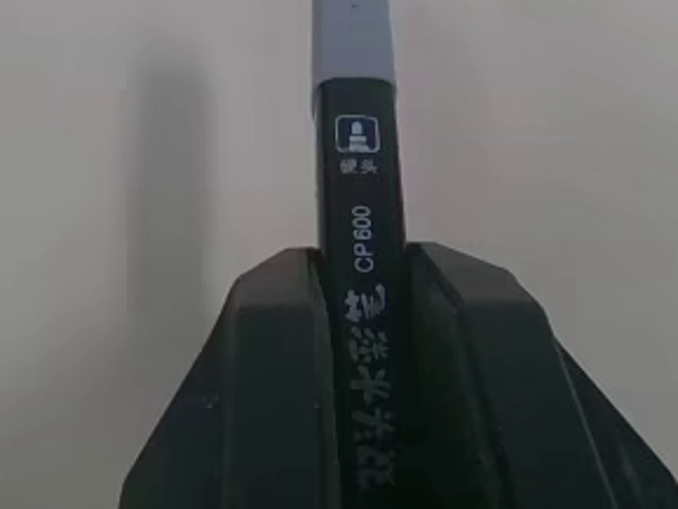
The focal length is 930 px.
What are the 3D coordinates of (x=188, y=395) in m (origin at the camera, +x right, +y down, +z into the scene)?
(-0.012, 0.011, 0.073)

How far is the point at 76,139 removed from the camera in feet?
0.500

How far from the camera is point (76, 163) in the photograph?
15.0 centimetres

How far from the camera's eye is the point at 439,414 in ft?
0.243

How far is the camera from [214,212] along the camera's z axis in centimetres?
14.8

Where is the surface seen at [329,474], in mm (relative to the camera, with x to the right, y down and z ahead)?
(-1, 15, 63)

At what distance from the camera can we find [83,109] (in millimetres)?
156

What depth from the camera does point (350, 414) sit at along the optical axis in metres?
0.079

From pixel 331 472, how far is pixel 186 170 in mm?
96

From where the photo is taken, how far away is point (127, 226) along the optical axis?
5.69 inches

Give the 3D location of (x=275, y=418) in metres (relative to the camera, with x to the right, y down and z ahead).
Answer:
(-0.004, 0.011, 0.066)

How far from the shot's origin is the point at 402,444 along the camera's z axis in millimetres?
79

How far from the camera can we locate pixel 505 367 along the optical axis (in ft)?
0.228

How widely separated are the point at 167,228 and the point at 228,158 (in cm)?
1.7

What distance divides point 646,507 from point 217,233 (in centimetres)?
9.4
